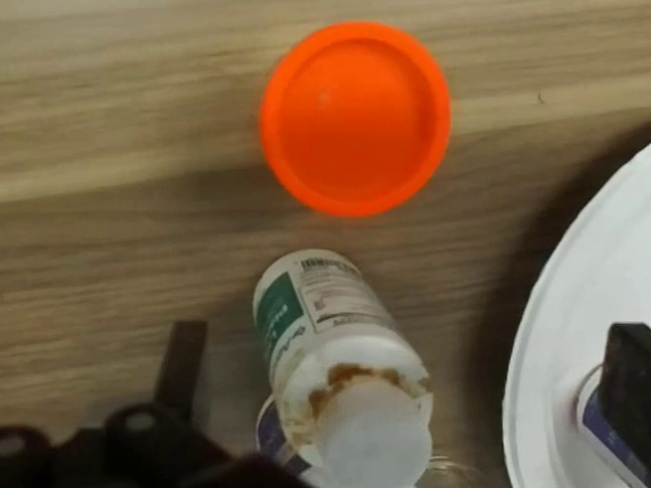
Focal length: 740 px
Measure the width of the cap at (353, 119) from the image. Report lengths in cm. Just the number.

5.0

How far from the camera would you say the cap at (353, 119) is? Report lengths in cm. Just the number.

19.6

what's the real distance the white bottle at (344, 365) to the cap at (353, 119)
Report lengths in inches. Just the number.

2.6

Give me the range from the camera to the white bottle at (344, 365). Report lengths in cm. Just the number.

18.8

